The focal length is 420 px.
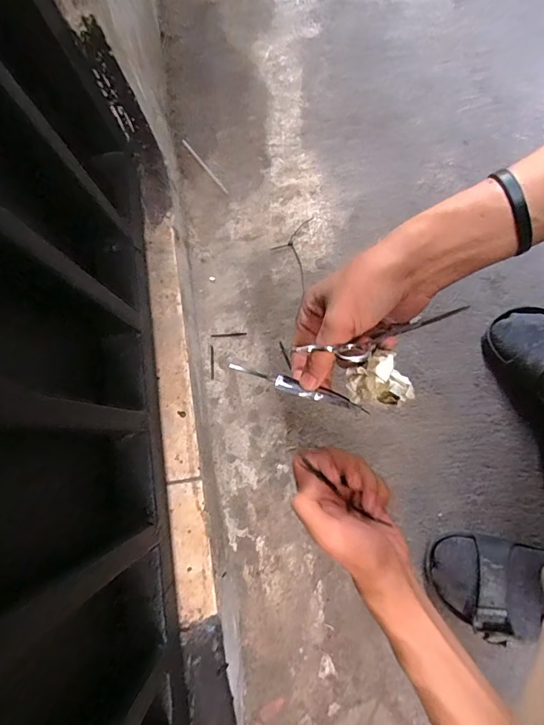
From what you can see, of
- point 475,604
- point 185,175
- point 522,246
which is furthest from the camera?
point 185,175

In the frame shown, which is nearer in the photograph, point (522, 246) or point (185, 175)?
point (522, 246)

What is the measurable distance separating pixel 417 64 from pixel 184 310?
515mm

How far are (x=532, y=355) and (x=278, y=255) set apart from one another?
345 millimetres

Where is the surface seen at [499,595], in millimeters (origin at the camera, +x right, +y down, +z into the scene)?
(246, 252, 457)

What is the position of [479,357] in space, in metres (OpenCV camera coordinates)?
(0.272, -0.006, 0.556)

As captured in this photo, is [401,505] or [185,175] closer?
[401,505]

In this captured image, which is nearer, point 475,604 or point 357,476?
point 357,476

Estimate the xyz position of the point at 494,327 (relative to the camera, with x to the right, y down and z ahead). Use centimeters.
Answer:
(28.1, -4.5, 53.3)

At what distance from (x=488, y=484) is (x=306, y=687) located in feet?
1.070

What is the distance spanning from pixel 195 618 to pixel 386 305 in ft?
1.193

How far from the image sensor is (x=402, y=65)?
24.66 inches

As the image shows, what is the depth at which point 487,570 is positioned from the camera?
0.465 metres

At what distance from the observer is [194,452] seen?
46.3 cm

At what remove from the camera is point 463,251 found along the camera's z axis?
310 millimetres

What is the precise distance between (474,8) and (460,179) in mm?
305

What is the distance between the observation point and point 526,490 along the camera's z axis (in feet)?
1.735

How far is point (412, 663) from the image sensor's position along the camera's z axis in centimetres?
32.3

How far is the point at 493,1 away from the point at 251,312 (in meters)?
0.631

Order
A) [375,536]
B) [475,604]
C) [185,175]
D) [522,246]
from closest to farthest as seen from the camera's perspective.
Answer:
1. [522,246]
2. [375,536]
3. [475,604]
4. [185,175]

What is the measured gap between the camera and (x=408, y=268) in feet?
1.023

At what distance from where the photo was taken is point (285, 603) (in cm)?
50.7

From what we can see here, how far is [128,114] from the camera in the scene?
0.427 m
